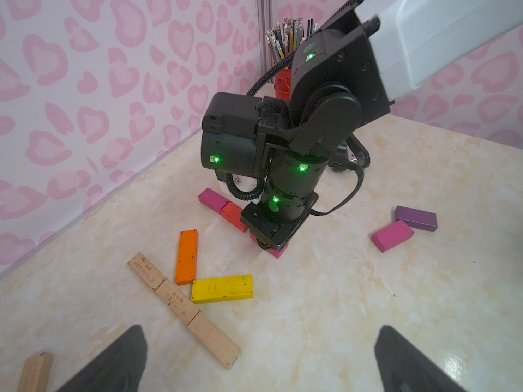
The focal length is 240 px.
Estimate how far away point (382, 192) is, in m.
0.45
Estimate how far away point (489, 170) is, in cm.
46.8
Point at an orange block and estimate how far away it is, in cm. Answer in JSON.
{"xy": [186, 268], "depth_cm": 37.5}
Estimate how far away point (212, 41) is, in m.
0.60
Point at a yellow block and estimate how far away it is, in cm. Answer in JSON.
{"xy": [235, 287], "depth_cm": 34.8}
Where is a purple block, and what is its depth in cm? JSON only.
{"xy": [419, 219], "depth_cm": 39.2}
